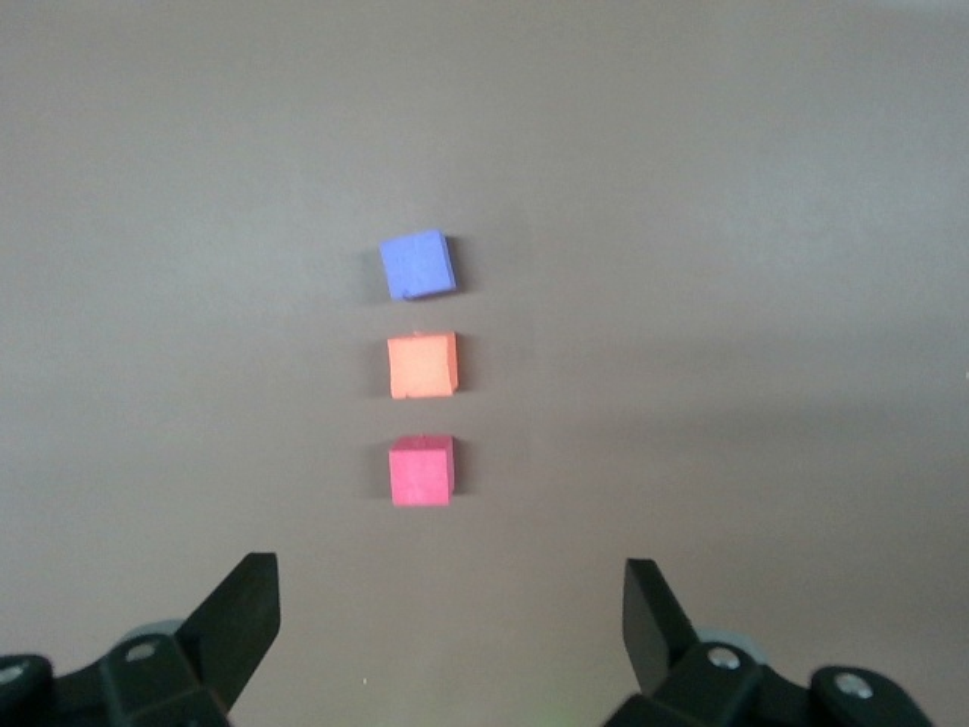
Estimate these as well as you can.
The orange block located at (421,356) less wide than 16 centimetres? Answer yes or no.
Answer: Yes
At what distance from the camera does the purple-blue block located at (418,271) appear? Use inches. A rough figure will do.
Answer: The estimated depth of the purple-blue block located at (418,271) from the camera is 23 inches.
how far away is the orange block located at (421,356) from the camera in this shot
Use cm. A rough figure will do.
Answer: The orange block located at (421,356) lies at roughly 60 centimetres from the camera.
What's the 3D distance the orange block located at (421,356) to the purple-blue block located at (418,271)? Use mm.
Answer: A straight line from the orange block located at (421,356) to the purple-blue block located at (418,271) would be 85 millimetres long.
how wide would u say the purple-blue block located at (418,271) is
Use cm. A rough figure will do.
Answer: From the image, the width of the purple-blue block located at (418,271) is estimated at 6 centimetres.
